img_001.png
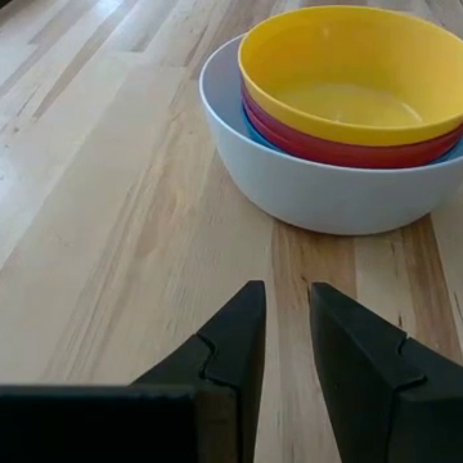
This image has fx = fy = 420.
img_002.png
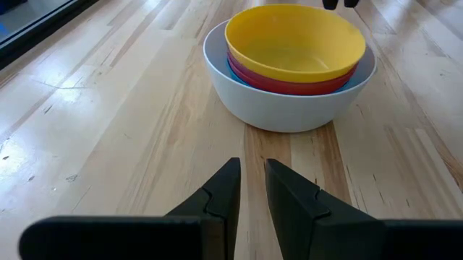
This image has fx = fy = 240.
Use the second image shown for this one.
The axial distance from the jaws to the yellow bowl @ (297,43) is 17.8 centimetres.
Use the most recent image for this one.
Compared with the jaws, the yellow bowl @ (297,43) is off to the right.
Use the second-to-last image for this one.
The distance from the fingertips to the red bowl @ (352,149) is 9.1 centimetres.
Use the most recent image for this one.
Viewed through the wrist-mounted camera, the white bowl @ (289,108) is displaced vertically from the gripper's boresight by 1.1 centimetres up.
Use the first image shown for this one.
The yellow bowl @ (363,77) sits 19.7 centimetres from the gripper's fingertips.
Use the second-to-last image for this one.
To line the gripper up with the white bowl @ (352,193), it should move 3.3 centimetres to the right and 1.1 centimetres up.
